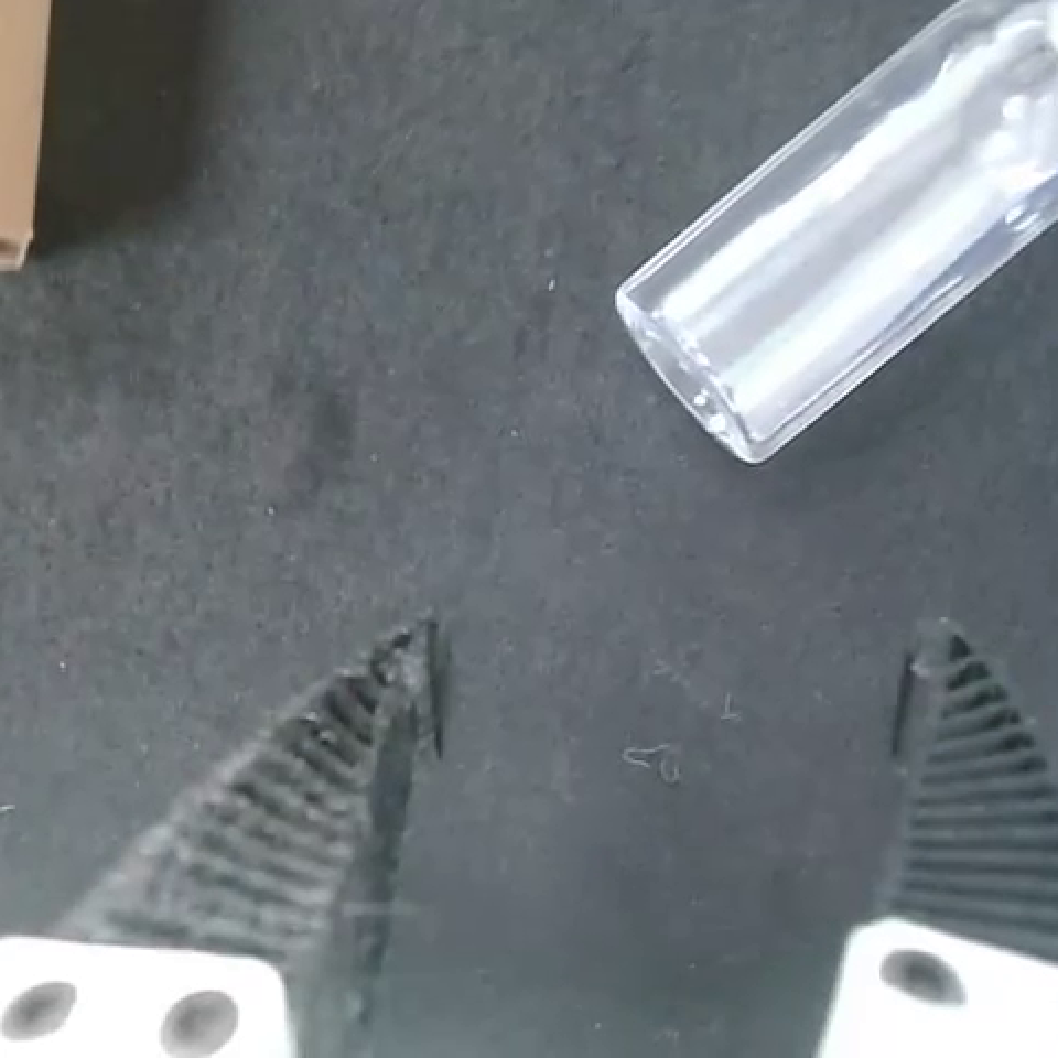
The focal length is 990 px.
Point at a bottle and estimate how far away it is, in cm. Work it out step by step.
Pixel: (992, 122)
Edge pixels: (849, 94), (995, 269)
Apparent size = sqrt((995 - 849)^2 + (269 - 94)^2) = 228 px
Real size ≈ 4.6 cm
Distance from the camera = focal length * real size / apparent size = 990 * 4.6 / 228 = 20.0 cm
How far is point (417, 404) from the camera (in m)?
0.206
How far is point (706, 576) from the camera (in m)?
0.220
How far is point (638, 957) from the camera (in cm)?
23.7
